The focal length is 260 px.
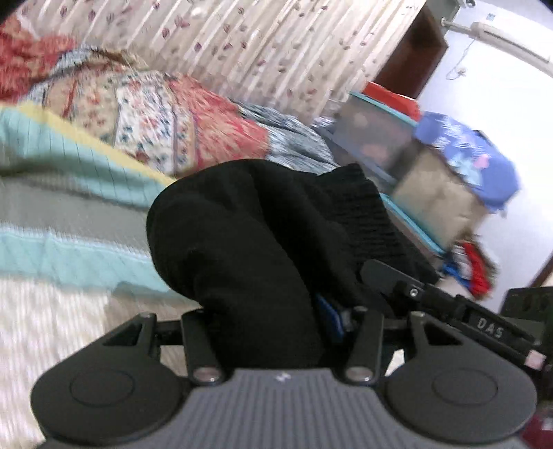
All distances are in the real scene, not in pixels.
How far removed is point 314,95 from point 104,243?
1279mm

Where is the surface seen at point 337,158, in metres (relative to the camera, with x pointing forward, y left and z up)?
(1.177, -0.259, 0.377)

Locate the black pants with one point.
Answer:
[249,235]

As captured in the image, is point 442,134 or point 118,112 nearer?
point 118,112

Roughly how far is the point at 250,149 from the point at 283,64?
77.1cm

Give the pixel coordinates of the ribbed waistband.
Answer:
(370, 214)

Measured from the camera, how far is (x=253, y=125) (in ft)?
2.096

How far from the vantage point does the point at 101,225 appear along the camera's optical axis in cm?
33.7

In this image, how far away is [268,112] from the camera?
2.841ft

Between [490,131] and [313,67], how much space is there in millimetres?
1371

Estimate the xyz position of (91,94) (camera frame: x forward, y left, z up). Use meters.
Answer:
(0.391, 0.435, 0.325)

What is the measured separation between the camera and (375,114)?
1.111 m

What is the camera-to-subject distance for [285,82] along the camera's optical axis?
1.121 meters

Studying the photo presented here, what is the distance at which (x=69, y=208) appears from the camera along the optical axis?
31.2 centimetres

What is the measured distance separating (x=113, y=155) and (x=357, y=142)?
1099mm

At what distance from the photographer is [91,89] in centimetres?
40.3

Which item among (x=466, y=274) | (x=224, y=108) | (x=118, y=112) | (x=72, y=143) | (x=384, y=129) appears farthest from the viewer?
(x=384, y=129)

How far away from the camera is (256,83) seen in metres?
1.070

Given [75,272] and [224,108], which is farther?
[224,108]
